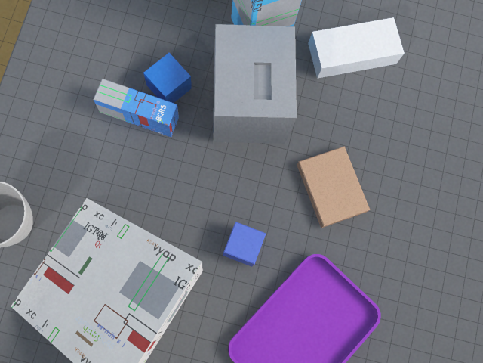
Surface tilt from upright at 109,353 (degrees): 53 deg
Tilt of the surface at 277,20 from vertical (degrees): 0 deg
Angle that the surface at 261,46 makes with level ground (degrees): 0 deg
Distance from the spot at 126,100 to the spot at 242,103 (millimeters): 108 mm
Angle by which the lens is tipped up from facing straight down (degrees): 13 deg
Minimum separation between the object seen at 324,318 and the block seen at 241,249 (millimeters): 29 mm
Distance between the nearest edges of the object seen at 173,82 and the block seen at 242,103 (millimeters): 21 mm
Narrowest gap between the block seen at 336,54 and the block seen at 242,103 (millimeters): 28 mm
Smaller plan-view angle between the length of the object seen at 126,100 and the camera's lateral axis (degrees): 19 deg
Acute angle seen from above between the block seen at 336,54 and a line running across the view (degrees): 12 deg
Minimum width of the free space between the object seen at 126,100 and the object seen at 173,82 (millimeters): 5 mm
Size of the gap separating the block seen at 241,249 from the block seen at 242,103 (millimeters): 79 mm
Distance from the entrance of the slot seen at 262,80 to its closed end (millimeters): 5 mm
